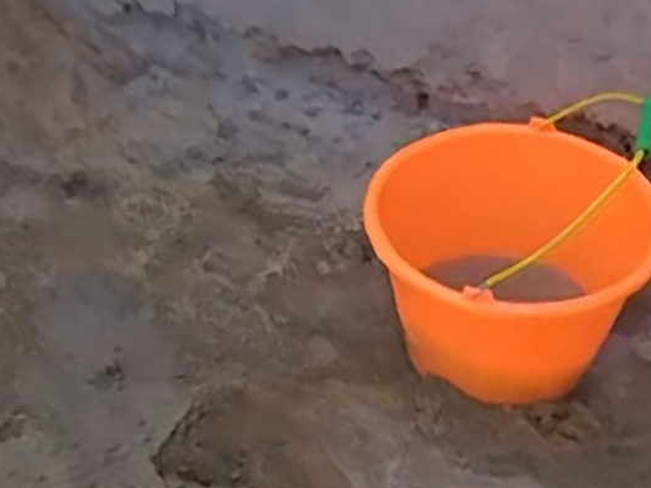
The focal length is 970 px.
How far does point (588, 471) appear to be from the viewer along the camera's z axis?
98.5cm

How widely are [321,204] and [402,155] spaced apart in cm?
25.8

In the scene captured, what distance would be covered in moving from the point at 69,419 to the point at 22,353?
0.548ft

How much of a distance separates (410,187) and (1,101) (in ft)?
2.28

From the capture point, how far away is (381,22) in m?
1.22

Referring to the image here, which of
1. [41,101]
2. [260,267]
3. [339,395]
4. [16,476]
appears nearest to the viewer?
[16,476]

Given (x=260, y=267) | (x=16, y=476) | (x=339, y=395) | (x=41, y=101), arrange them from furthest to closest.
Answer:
(x=41, y=101) → (x=260, y=267) → (x=339, y=395) → (x=16, y=476)

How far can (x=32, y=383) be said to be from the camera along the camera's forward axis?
1.07m

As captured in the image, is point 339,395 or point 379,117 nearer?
point 339,395

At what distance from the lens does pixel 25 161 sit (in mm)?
1401

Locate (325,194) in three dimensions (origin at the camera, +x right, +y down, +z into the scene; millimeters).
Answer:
(0, -66, 1305)

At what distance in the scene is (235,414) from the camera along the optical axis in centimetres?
101.0

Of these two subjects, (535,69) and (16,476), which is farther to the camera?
(535,69)

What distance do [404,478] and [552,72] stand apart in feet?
1.65

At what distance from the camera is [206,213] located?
130.7 cm

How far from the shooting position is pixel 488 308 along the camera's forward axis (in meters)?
0.89

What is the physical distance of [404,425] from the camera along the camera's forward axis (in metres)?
1.05

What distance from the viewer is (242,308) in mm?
1179

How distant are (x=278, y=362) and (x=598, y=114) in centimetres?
47.5

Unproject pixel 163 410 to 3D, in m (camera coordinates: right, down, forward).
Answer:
(-0.169, 0.174, 1.013)

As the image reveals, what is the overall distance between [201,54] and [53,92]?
0.24 meters

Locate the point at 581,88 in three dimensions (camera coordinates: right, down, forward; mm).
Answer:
(297, -181, 1134)

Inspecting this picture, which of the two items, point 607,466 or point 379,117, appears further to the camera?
point 379,117
